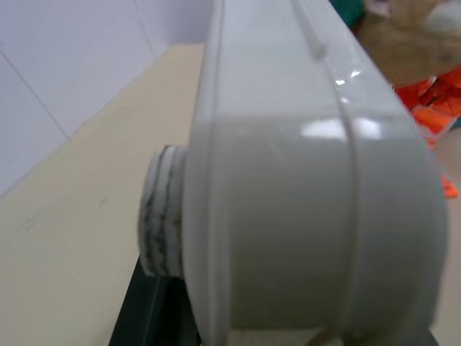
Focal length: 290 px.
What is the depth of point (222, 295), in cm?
6.2
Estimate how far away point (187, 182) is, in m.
0.063
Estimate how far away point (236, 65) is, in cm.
6.9
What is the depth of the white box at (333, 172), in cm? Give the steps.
Physical size ≈ 5.4 cm
Edge pixels: (185, 172), (438, 172)
Apparent size = 438 - 185 = 253 px
Distance = focal length × physical size / apparent size = 290 × 5.4 / 253 = 6.2 cm
